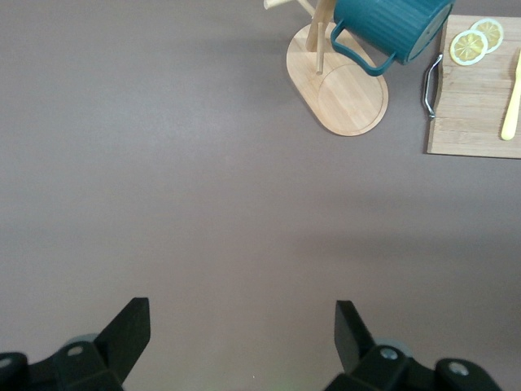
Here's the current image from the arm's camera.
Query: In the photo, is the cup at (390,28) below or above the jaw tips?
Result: In the photo, the cup at (390,28) is above the jaw tips.
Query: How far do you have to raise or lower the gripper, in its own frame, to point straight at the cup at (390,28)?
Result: Go 0.220 m up.
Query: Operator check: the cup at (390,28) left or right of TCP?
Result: Looks like right.
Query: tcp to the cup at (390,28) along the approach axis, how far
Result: Estimated 0.171 m.
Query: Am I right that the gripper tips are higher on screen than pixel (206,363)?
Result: Yes.
